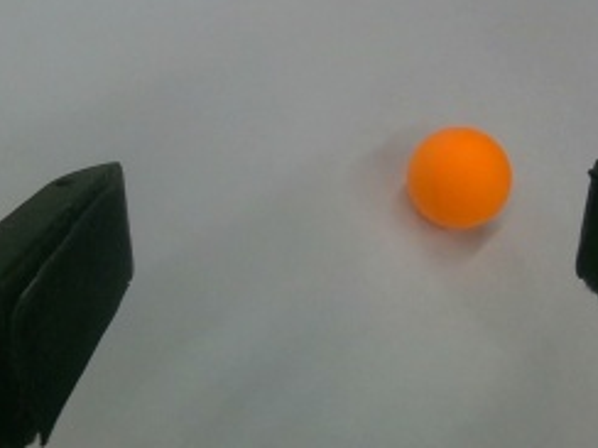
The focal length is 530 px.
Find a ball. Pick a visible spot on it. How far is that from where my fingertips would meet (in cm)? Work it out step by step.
Where the fingertips would meet: pixel (347, 189), depth ≈ 11.4 cm
Ball: pixel (461, 177), depth ≈ 19.6 cm
Forward = object depth − fingertip depth = 19.6 − 11.4 = 8.2 cm
Right of the fingertips ≈ 4.9 cm
Down from the fingertips ≈ 0.1 cm
Straight-line distance = √(forward² + right² + down²) = √(8.2² + 4.9² + 0.1²) = 9.6 cm
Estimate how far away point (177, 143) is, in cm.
22.3
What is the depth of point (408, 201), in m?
0.226
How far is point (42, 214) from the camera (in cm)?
7.1
